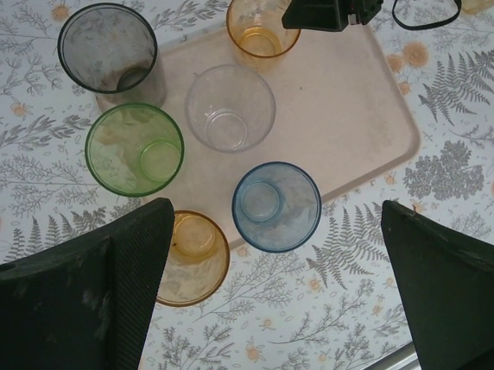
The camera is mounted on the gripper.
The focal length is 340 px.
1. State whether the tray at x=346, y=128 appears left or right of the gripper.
Right
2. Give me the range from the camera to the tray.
About 47.3cm
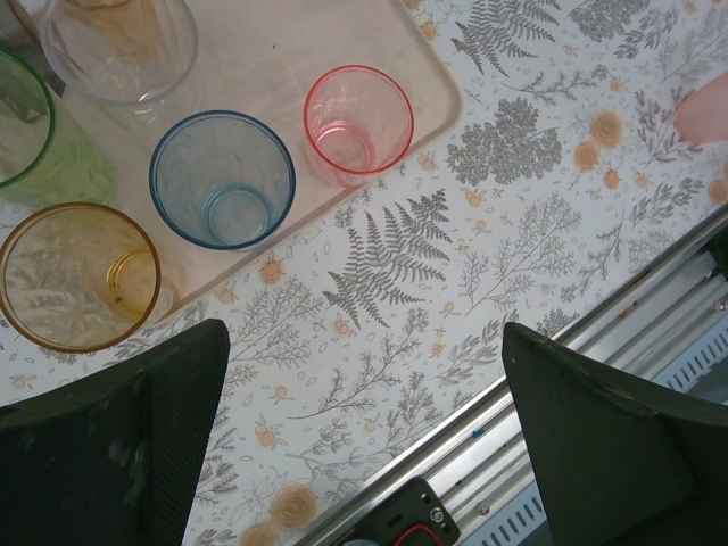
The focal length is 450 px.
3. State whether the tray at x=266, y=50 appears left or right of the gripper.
Left
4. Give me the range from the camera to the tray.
About 40.9cm
